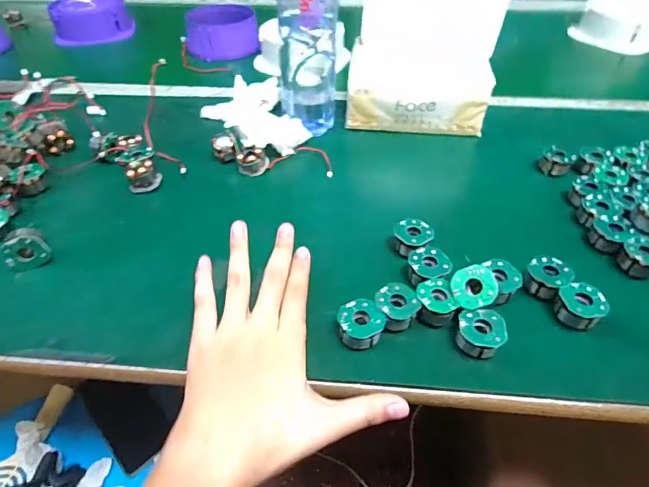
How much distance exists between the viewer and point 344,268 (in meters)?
0.563

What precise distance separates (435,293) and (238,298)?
14.4cm

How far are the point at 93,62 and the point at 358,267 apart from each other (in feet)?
2.420

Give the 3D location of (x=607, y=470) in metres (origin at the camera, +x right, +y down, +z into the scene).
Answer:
(0.582, 0.468, 0.844)

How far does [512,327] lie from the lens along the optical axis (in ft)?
1.080

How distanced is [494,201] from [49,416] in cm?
65.2

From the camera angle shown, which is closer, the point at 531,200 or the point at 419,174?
the point at 531,200

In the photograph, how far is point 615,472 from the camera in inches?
32.93

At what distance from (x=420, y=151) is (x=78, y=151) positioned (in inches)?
16.49

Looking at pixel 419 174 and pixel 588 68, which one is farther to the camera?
pixel 588 68

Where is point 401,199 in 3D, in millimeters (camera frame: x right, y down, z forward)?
(103, -60, 553)

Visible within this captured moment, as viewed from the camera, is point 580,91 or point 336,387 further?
point 580,91

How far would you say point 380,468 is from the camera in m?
0.768

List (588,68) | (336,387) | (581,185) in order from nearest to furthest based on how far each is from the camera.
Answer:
(336,387) → (581,185) → (588,68)

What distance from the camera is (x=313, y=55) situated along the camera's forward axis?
1.443 ft

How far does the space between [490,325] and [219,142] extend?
0.321m

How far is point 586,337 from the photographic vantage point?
30.2 centimetres

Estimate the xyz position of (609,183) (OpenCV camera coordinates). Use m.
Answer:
(0.275, -0.058, 0.397)

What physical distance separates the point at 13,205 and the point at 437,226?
18.51 inches

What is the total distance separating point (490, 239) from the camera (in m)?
0.500

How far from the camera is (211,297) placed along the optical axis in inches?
11.04

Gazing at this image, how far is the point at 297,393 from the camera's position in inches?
9.62

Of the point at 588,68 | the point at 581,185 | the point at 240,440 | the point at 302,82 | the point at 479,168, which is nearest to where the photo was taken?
the point at 240,440
